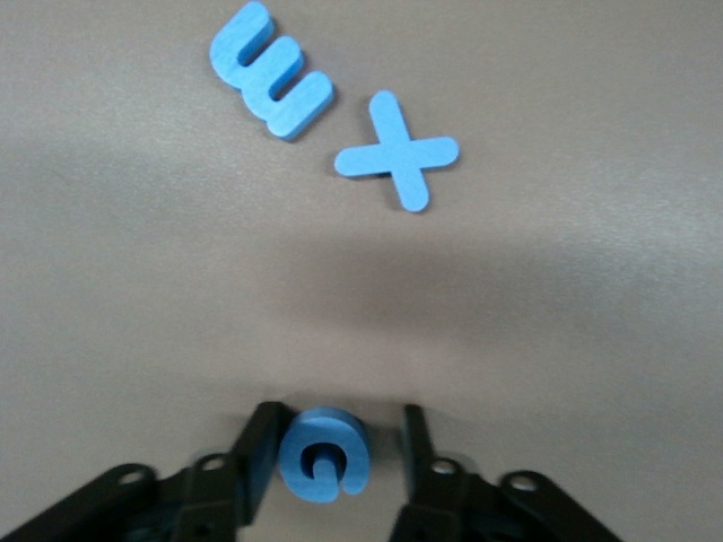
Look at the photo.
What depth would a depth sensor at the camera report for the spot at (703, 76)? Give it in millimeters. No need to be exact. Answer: 137
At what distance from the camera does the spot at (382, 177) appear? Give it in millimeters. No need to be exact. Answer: 142
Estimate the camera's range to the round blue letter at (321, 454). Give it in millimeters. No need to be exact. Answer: 150
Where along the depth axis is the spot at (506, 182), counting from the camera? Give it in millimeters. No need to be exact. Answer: 142
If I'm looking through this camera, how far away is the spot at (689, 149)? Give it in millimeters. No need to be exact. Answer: 140
